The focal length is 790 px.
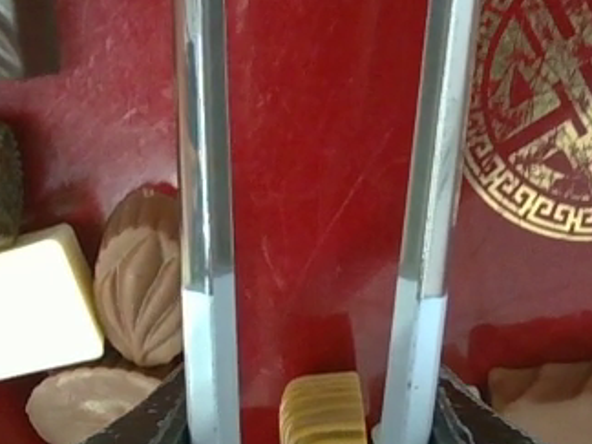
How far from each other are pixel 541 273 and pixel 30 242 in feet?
0.356

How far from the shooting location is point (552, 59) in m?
0.158

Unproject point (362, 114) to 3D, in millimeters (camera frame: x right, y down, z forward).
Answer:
(14, -21, 161)

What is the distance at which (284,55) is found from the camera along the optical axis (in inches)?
6.16

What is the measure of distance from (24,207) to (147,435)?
8.3cm

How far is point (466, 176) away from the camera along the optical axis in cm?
16.6

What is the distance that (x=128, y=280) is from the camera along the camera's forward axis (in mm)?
158

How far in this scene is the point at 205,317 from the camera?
9.6cm

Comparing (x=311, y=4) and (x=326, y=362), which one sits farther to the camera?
(x=326, y=362)

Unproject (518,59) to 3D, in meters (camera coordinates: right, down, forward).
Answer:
(0.044, -0.032, 0.157)

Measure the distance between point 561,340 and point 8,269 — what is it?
122 mm

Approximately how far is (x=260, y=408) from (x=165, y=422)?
8.2cm

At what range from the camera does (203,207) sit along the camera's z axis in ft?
0.311

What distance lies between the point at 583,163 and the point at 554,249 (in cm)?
2.0

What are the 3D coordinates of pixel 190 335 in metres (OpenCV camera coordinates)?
(-0.013, 0.014, 0.097)

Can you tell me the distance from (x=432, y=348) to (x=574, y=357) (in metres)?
0.098

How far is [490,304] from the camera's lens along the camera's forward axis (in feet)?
0.581

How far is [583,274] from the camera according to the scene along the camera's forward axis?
0.573ft

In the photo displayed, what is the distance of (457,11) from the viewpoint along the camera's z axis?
0.310 ft
